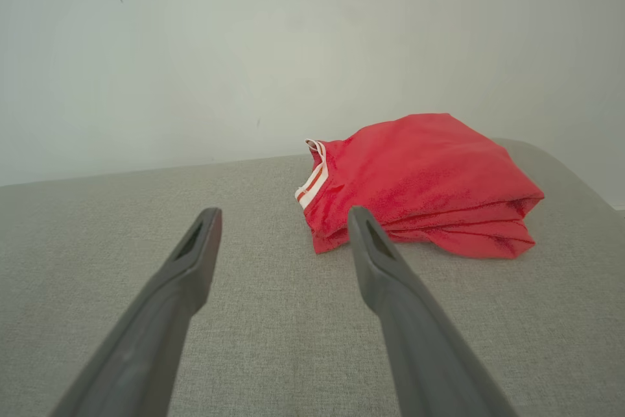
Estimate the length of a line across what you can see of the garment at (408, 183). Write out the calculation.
True size ≈ 19.7 cm
Opposite edges: (307, 180), (538, 188)
Size in the image = √((538 - 307)² + (188 - 180)²) = 231 px
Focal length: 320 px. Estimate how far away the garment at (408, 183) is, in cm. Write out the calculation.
Depth = focal length × true size / size in the image = 320 × 19.7 / 231 = 27.3 cm
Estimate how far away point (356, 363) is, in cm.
22.3
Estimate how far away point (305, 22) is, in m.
0.511
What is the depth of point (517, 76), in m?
0.532
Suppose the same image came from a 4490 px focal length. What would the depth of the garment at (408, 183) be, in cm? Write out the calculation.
Depth = focal length × true size / size in the image = 4490 × 19.7 / 231 = 382.9 cm
